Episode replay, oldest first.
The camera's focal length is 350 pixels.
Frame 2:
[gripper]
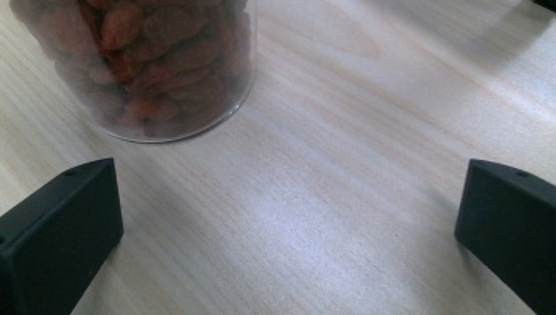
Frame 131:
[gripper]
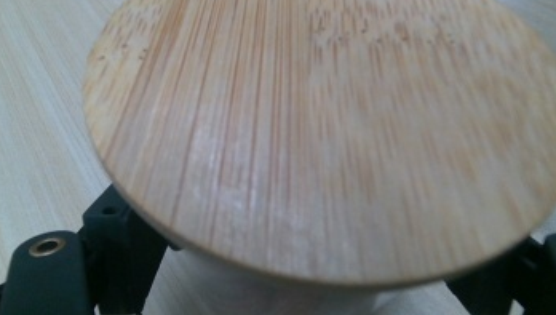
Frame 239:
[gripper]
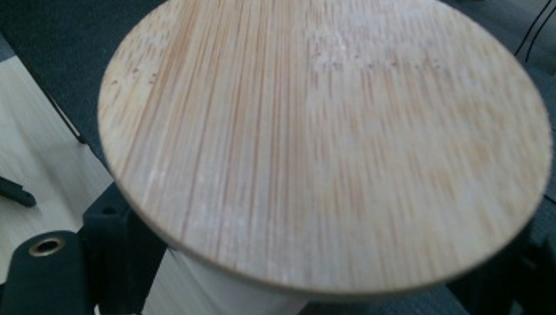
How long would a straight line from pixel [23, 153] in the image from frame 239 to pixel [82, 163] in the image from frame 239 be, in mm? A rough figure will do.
72 mm

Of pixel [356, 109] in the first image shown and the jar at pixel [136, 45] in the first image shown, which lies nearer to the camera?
the jar at pixel [136, 45] in the first image shown

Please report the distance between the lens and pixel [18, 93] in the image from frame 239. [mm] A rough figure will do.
420 mm

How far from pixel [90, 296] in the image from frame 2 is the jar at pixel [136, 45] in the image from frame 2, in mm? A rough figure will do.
86 mm

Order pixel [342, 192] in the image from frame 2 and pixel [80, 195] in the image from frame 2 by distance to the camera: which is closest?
pixel [80, 195] in the image from frame 2

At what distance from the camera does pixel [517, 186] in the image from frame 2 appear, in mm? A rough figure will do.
79 mm

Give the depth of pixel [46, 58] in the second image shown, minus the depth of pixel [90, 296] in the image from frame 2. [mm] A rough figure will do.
94 mm

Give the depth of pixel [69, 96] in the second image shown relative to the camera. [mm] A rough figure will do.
193 mm

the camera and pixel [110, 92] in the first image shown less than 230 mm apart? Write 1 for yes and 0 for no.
1

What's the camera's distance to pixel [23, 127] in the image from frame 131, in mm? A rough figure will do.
179 mm

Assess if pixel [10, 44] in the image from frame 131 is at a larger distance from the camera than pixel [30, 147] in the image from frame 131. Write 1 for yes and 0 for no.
1

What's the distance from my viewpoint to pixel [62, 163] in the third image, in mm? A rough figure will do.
375 mm

